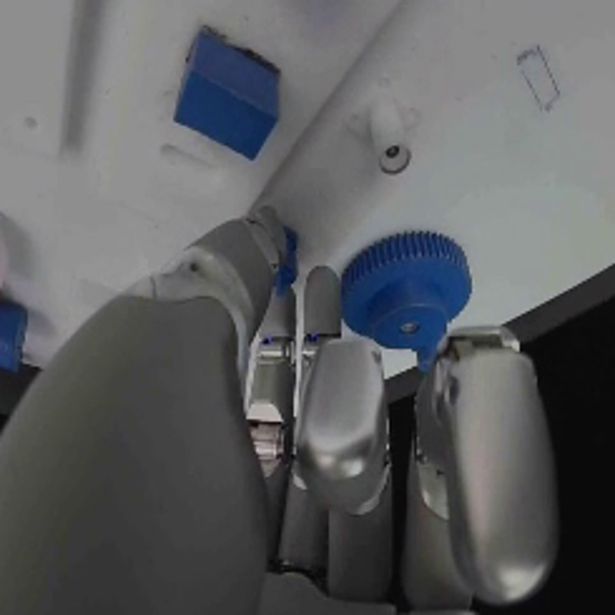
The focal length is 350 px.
Input: Point [31, 350] and the blue gear @ [407, 292]: which of them is farther from the lens? Tell me briefly.
Output: I'd go with point [31, 350].
Input: Which of point [269, 199] and point [56, 144] is at the front, depth-wise? Tell me briefly.
Output: That would be point [56, 144].
Input: Could you check if point [490, 194] is closer to the camera than 20 centimeters? Write 1 for yes and 0 for no.
Output: 1
Input: Report the depth value at point [284, 111]. Tell me briefly.
Output: Roughly 8.8 centimeters from the viewpoint.
Input: How far off is point [114, 259] from whoever took this picture? Tell me briefly.
Output: 13.7 centimeters or so.
Input: how far apart the blue gear @ [407, 292] and point [490, 194]
Tell me briefly.
Output: About 4.5 centimeters apart.
Input: What's the depth to point [61, 287]? Tell me briefly.
Output: The depth is 14.8 centimeters.
